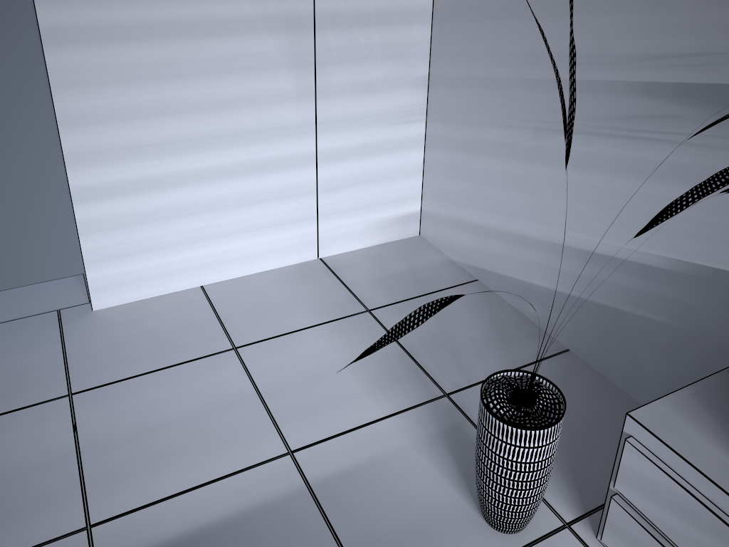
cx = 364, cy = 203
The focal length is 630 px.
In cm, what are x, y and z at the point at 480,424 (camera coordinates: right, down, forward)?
(30, 58, 165)

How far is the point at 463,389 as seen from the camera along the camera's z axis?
2.31 m

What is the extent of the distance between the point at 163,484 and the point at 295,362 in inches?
26.6

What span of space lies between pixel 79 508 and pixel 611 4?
225 cm

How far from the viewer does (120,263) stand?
2.70 m

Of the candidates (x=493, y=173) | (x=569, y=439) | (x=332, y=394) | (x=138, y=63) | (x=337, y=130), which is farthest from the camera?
(x=337, y=130)

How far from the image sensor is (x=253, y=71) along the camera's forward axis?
105 inches

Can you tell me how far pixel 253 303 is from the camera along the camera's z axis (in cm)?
280

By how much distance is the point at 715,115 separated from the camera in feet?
5.92

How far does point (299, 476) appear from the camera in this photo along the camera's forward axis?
76.0 inches

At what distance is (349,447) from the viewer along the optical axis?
204 cm

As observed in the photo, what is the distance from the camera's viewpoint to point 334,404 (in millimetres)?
2219

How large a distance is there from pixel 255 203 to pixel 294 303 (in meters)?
0.49

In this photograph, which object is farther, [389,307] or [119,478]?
[389,307]

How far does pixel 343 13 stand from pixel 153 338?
159 centimetres

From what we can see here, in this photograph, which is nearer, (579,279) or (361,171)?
(579,279)

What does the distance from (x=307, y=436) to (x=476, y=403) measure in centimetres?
61

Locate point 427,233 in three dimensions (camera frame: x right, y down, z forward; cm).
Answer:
(34, 16, 336)

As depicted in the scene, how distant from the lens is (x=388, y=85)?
299 centimetres

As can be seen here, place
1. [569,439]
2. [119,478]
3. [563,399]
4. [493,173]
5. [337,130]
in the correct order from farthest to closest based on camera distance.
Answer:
[337,130] → [493,173] → [569,439] → [119,478] → [563,399]

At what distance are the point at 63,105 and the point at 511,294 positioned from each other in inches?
78.7

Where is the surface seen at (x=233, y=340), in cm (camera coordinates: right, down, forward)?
(-53, 56, 254)

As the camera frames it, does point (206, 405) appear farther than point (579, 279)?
No
